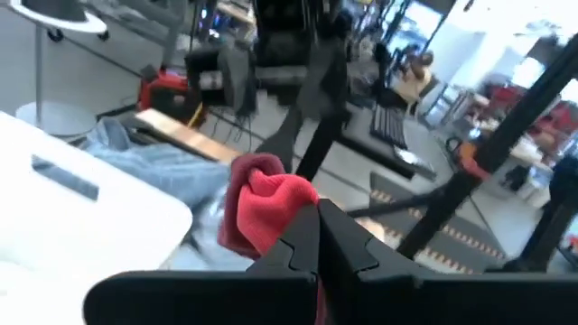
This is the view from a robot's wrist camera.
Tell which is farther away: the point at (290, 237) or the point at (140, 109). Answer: the point at (140, 109)
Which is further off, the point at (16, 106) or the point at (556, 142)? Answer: the point at (556, 142)
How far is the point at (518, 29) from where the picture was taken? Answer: 13.8 ft
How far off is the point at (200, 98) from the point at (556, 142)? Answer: 17.8 ft
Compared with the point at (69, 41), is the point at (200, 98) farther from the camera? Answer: no
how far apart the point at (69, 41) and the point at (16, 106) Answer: 4.7 ft
